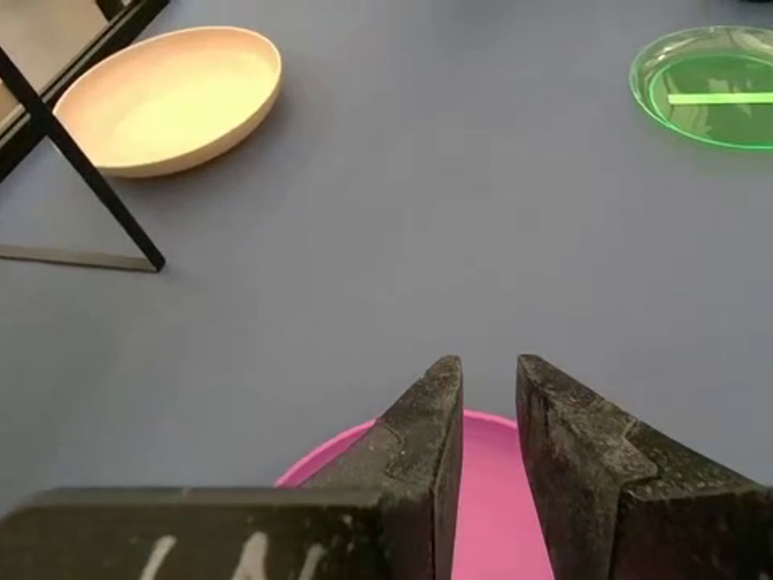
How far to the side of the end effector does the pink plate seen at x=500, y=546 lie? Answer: right 1.6 cm
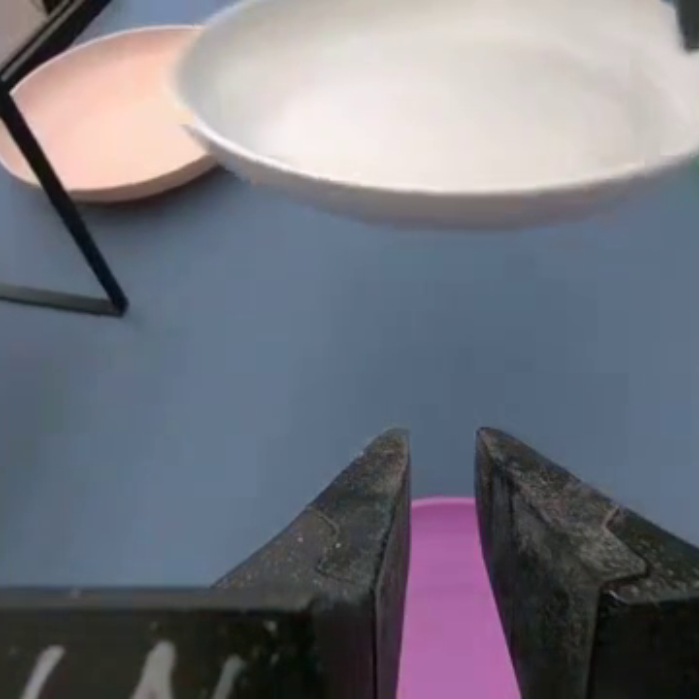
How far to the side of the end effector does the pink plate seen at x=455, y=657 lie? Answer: right 1.8 cm
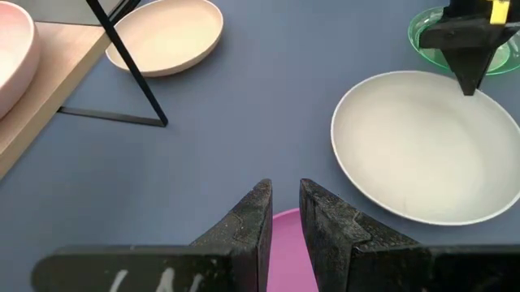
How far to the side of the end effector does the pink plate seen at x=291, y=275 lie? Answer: right 1.7 cm
